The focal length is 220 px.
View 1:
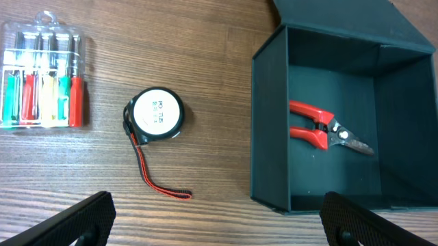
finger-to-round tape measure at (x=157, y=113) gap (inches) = 5.6
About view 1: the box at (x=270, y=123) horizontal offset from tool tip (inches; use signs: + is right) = +2.1
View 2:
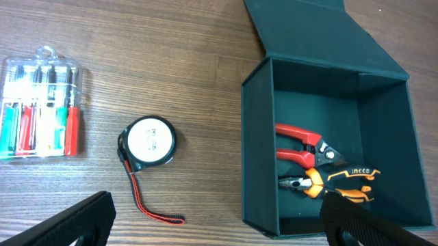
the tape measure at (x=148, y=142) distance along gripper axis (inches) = 4.9
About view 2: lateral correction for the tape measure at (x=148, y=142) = left
